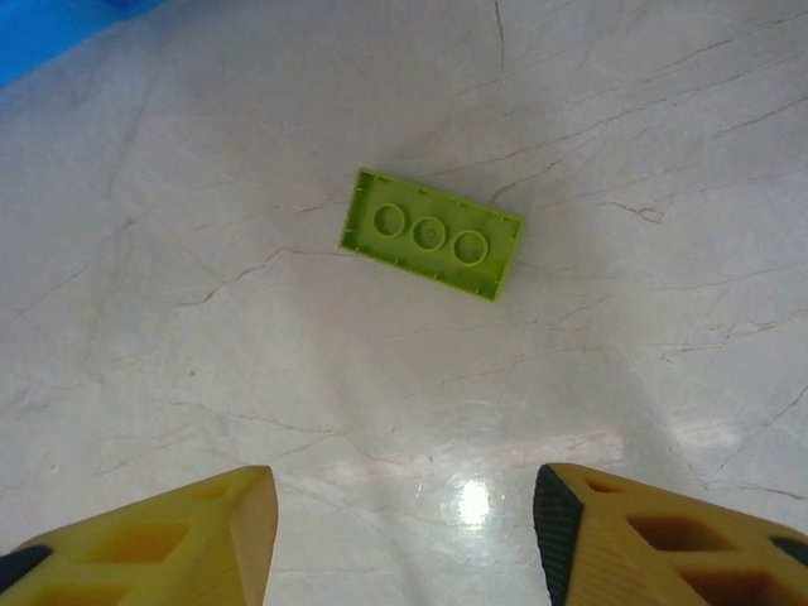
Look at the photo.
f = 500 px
(1) how much distance between gripper fingers and the lime-green brick at (429,235)
Solution: roughly 112 millimetres
